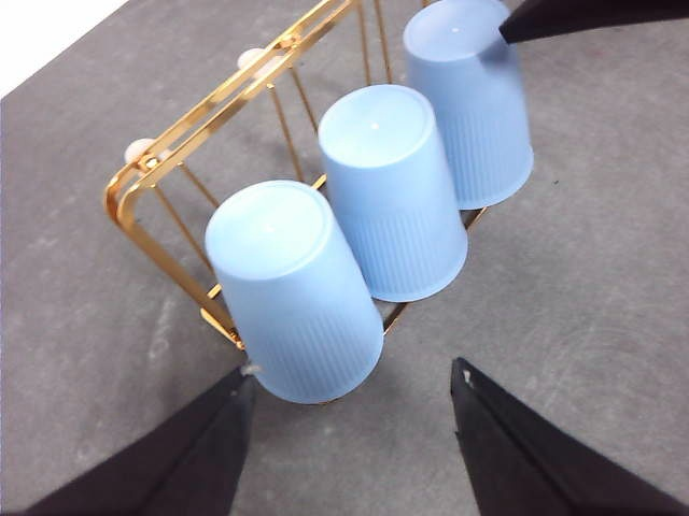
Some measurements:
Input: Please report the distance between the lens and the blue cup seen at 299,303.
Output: 0.211 m
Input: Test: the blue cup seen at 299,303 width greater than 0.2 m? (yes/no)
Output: no
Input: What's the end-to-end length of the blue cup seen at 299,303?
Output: 0.116 m
